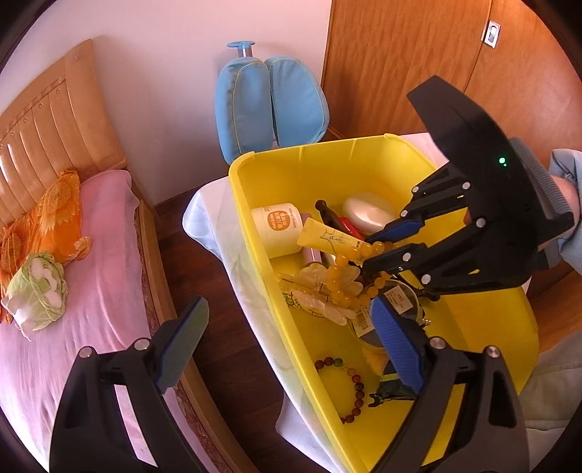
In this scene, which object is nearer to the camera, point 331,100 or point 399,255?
point 399,255

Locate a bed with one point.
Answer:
(73, 277)

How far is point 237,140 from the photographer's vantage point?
2.110 feet

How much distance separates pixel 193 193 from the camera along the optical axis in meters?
1.231

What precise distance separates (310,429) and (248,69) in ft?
2.674

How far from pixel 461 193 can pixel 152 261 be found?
94.7 cm

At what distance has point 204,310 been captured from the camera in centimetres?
10.7

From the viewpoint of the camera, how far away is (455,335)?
0.714 feet

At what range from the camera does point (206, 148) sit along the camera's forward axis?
105.0 cm

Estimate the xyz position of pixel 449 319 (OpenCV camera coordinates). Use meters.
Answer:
(0.218, 0.110, 0.230)

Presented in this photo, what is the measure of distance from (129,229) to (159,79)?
625 mm

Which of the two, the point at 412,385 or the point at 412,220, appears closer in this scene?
the point at 412,385

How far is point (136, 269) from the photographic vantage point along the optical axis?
575mm

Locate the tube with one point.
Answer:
(327, 238)

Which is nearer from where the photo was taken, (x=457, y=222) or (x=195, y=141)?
(x=457, y=222)

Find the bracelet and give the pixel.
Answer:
(342, 282)

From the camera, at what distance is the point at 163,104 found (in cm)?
73.0

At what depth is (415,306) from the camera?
187mm

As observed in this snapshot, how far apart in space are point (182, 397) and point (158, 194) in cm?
104.2

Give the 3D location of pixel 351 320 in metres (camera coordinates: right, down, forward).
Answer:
(0.062, 0.081, 0.203)

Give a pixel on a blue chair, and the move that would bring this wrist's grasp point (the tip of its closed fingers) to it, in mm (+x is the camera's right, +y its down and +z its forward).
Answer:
[269, 102], offset (-64, -497, 525)

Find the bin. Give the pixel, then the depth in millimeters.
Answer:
[247, 217], 157 millimeters
